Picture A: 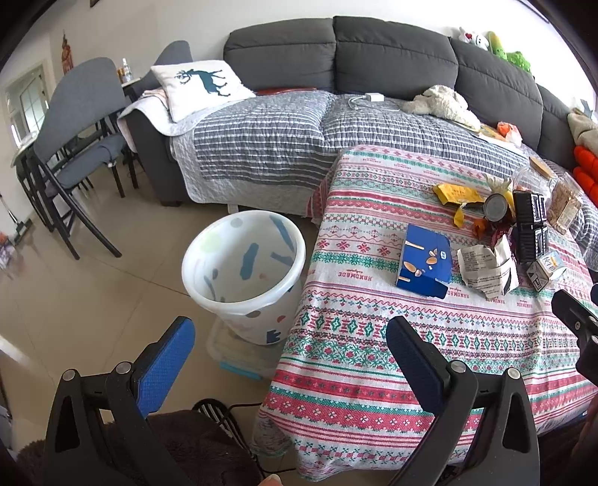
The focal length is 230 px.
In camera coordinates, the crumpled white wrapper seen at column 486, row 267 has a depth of 22.0 cm.
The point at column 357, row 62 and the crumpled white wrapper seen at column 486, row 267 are 90.8 cm apart.
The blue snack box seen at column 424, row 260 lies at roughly 24.9 cm from the camera.
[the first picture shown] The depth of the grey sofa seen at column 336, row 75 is 76.3 cm.
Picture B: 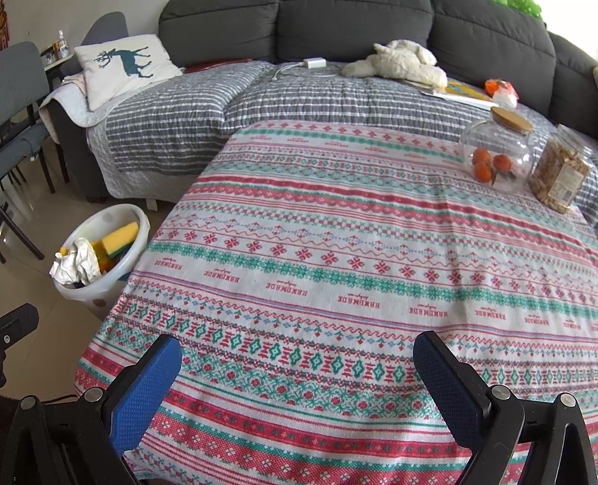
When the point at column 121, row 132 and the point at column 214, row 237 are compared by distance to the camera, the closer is the point at column 214, row 237.
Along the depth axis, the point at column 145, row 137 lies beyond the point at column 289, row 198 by 26.7 cm.
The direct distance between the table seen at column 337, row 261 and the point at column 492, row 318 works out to 20.1 cm.
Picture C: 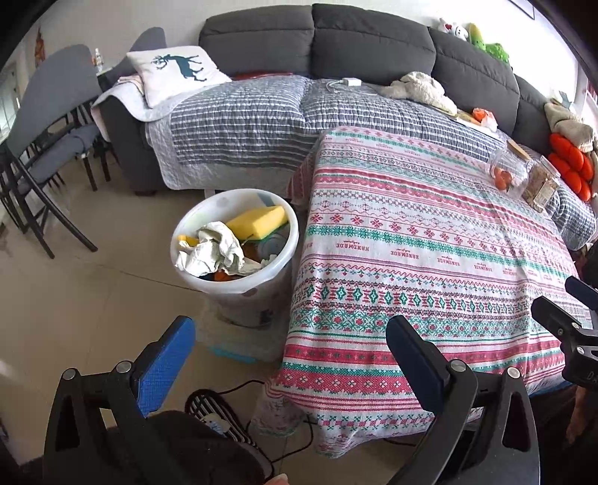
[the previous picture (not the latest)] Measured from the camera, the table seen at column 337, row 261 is 28.9 cm away.
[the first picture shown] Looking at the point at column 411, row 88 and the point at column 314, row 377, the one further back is the point at column 411, row 88.
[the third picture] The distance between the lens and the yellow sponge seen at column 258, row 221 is 29.9 cm.
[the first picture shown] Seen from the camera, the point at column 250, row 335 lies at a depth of 35.3 cm.
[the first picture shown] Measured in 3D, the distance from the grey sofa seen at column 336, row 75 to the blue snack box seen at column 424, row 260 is 92.8 cm.
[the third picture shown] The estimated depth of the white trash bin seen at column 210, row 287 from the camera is 26.1 cm.
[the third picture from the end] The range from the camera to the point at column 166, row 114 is 63.2 cm.
